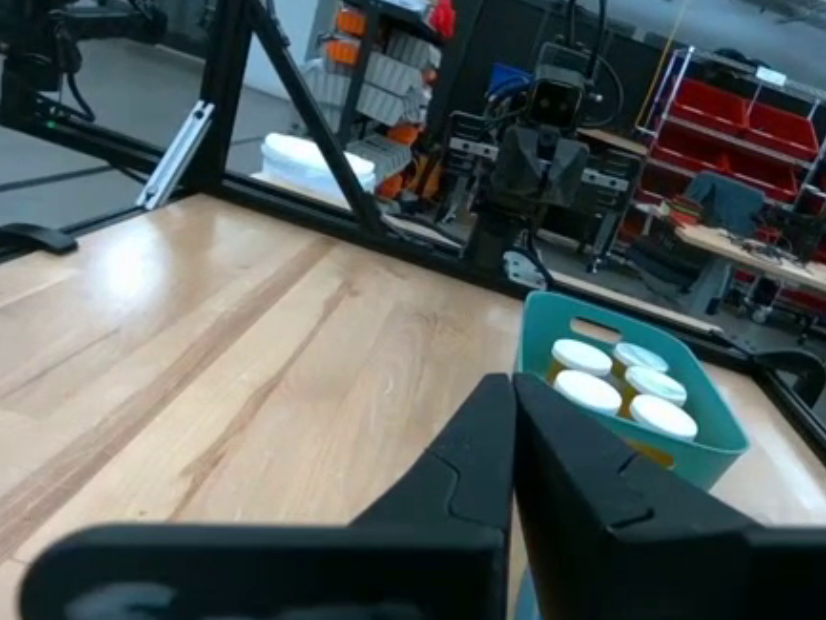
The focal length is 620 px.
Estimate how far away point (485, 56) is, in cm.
318.1
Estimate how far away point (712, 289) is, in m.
2.89
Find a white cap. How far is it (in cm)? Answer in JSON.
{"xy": [590, 392], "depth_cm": 40.5}
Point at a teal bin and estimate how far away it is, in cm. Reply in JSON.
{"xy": [701, 458], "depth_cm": 35.9}
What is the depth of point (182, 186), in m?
0.73
